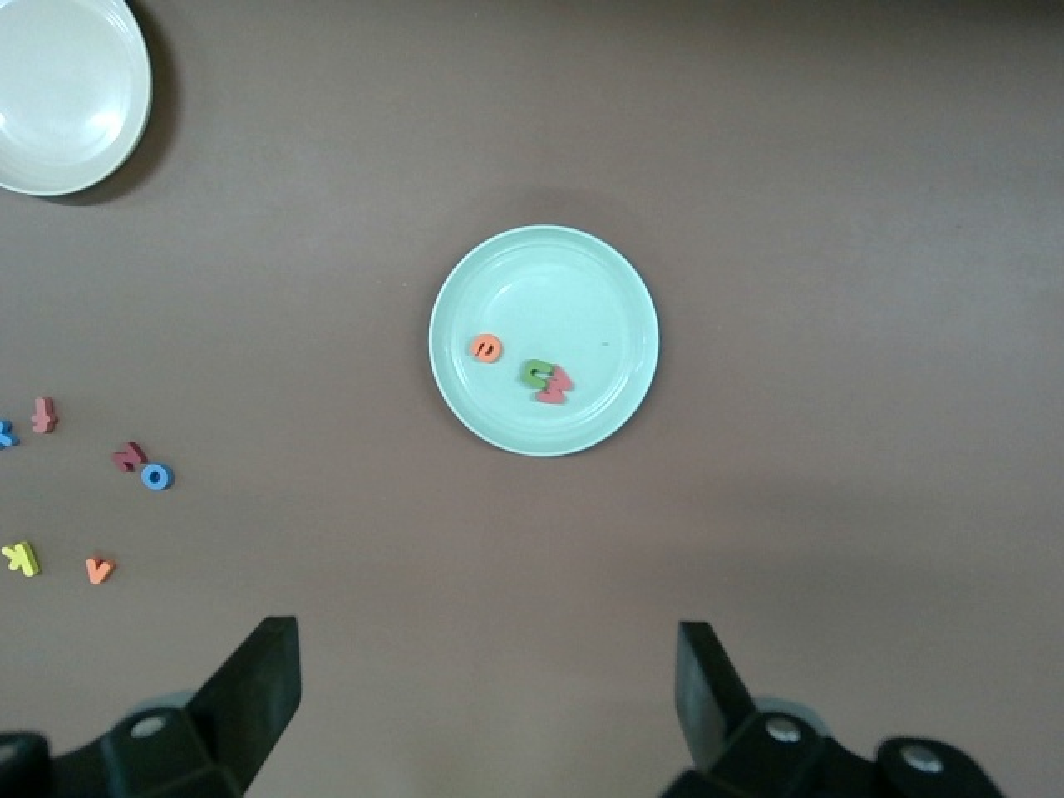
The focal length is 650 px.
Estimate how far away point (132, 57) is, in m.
0.544
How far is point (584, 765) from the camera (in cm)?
64.1
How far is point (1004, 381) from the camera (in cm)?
57.3
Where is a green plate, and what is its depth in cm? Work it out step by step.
Location: (567, 283)
Endpoints: (428, 340), (659, 340)
Span in pixels = 659 − 428 = 231 px
Real span ≈ 19.9 cm
Depth = focal length × real span / span in pixels = 650 × 19.9 / 231 = 56.0 cm
